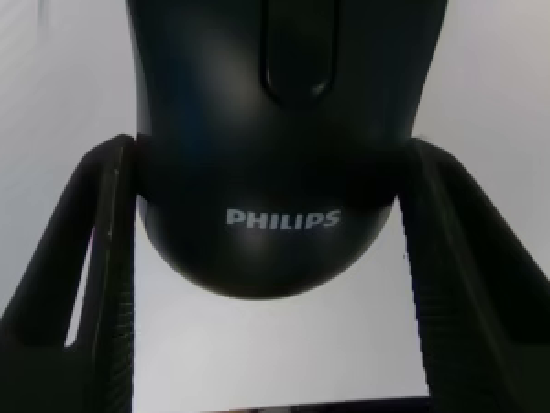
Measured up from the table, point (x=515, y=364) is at 15 cm.
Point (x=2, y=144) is 0 cm above the table.
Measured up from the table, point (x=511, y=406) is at 15 cm.
